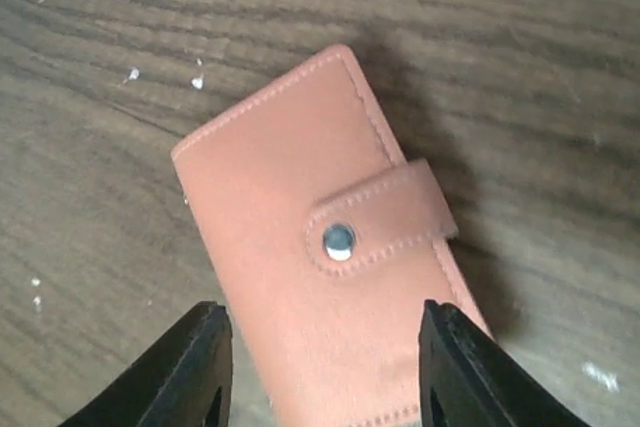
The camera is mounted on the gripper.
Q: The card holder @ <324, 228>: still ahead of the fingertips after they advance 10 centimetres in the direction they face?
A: No.
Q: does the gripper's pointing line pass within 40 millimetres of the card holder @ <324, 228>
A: Yes.
